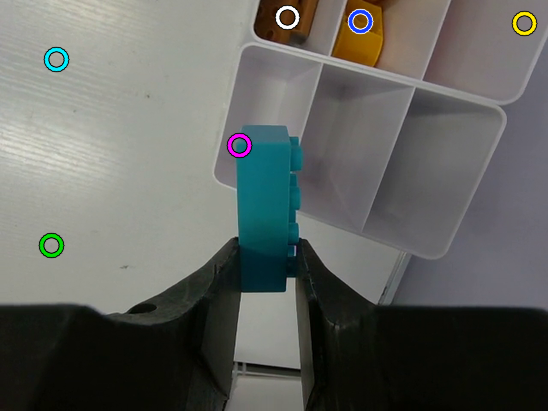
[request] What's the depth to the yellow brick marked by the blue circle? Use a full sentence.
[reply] In camera coordinates, the yellow brick marked by the blue circle has a depth of 9.4 in.
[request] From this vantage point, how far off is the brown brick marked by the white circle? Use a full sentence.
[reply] Relative to the camera, the brown brick marked by the white circle sits at a depth of 9.5 in.
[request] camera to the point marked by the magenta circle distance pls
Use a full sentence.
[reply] The range from the camera to the point marked by the magenta circle is 4.5 in.
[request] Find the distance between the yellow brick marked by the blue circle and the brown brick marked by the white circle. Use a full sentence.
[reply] The 3D distance between the yellow brick marked by the blue circle and the brown brick marked by the white circle comes to 2.1 in.
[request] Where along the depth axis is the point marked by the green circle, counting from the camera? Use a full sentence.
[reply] The point marked by the green circle has a depth from the camera of 11.6 in.
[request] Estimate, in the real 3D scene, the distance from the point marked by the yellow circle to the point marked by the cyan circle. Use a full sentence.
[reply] Between the point marked by the yellow circle and the point marked by the cyan circle, the distance is 12.4 in.
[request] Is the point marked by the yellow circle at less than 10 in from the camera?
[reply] yes
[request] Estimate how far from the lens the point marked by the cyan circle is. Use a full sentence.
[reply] From where the picture was taken, the point marked by the cyan circle is about 9.9 in away.
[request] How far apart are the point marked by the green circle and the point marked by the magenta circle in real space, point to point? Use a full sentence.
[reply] The actual distance between the point marked by the green circle and the point marked by the magenta circle is close to 10.5 in.
